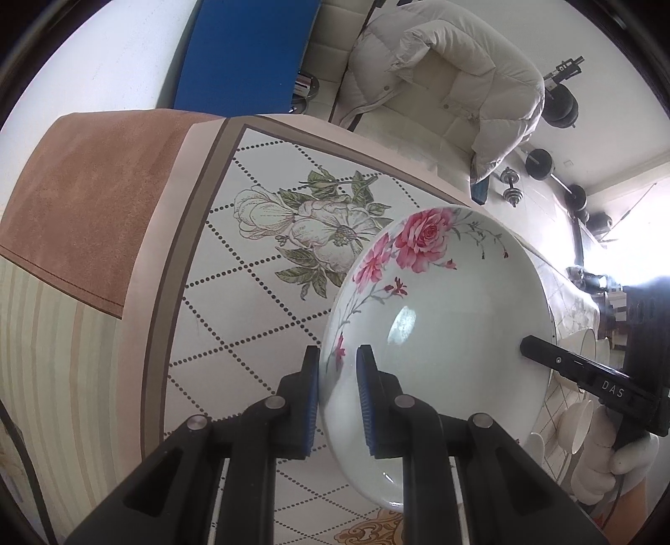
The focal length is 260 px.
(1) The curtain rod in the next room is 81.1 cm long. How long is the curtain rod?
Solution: The curtain rod is 81.1 cm long.
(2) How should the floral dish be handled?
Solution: Grip it gently by the rim and keep it steady, as it could chip or break if dropped.
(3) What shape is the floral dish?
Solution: Round with a curved rim
(4) Now find how far the table seen at column 235, row 268 is from point column 403, row 82. Answer in centimeters. Digits only.
Solution: 68.1
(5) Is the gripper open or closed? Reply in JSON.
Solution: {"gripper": "open"}
